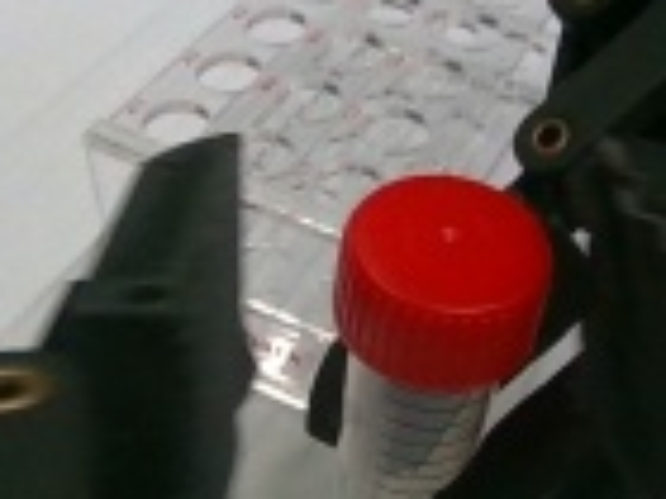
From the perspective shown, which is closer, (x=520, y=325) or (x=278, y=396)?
(x=520, y=325)

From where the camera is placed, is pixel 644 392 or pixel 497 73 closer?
pixel 644 392

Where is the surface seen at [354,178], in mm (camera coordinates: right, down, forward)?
(5, -17, 241)

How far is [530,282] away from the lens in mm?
97

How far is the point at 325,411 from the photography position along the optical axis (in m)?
0.14

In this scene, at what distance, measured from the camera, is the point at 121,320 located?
0.08m

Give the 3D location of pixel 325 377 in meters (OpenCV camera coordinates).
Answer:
(-0.001, 0.017, 0.139)

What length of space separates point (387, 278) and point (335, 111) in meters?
0.17

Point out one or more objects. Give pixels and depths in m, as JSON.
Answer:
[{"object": "red screw cap", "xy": [444, 282], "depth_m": 0.096}]

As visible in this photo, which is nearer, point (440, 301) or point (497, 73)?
point (440, 301)

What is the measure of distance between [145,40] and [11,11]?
5.9cm

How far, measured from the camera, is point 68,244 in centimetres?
32.1

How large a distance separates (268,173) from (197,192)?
145 mm

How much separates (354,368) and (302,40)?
0.18 meters

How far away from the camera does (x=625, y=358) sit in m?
0.09

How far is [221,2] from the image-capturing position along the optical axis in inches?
16.26

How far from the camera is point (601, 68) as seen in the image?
0.13 m

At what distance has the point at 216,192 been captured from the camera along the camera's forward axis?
0.10 metres
